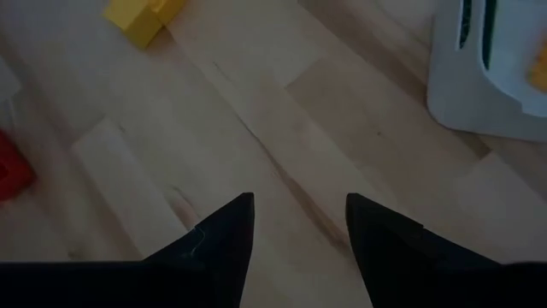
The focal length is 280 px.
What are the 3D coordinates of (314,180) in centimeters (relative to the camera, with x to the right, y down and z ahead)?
(3.1, 2.0, 22.6)

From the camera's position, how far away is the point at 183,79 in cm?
24.9

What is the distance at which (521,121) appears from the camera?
7.06 inches

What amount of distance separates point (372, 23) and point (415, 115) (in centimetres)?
9.1

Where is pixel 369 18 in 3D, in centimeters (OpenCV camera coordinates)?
(8.5, -12.4, 24.8)

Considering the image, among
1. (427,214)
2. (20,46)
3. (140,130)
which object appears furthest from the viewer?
(20,46)

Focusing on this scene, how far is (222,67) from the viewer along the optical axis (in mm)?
249

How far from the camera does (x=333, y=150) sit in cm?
22.9

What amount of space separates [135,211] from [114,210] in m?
0.02

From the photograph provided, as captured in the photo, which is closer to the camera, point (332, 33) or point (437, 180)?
point (437, 180)

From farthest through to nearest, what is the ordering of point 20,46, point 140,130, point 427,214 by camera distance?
point 20,46 > point 140,130 > point 427,214

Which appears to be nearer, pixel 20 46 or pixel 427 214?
pixel 427 214

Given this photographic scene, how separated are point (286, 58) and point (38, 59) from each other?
23.8 cm

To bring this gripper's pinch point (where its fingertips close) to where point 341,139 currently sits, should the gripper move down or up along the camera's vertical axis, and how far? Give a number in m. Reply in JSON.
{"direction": "up", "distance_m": 0.032}

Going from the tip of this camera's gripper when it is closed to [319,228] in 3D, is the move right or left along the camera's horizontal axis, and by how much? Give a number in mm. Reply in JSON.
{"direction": "right", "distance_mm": 24}

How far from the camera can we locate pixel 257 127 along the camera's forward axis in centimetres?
23.7

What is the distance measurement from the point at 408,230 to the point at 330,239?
0.500 feet

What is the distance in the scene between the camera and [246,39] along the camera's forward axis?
25.2cm

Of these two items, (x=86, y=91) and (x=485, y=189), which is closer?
(x=485, y=189)

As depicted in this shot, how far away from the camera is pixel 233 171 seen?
0.761 feet

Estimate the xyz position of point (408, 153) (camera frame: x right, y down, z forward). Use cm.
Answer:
(10.8, -0.2, 22.5)

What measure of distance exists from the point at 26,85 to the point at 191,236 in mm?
299

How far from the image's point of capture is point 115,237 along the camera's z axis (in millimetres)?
229

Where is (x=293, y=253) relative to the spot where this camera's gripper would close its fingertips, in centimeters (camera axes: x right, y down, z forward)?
(0.3, 5.8, 10.8)

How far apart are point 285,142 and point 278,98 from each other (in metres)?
0.04

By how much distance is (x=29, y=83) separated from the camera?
10.22 inches

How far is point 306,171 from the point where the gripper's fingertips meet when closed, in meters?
0.12
